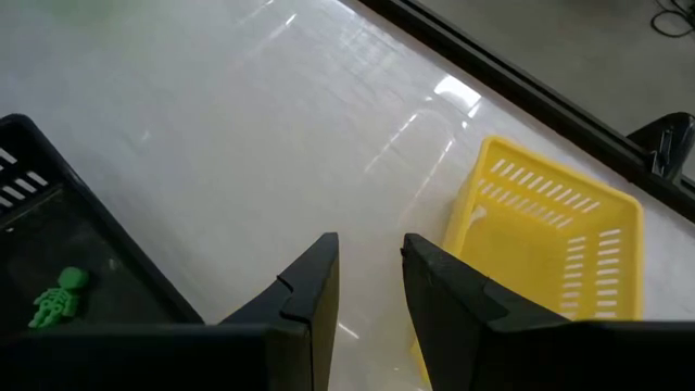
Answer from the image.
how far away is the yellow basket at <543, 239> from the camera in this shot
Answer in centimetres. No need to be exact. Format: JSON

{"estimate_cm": 26}

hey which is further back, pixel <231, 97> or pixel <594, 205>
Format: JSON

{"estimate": "pixel <231, 97>"}

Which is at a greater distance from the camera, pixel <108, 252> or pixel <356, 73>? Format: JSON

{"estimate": "pixel <356, 73>"}

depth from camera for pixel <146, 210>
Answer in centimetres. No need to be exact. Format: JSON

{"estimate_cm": 23}

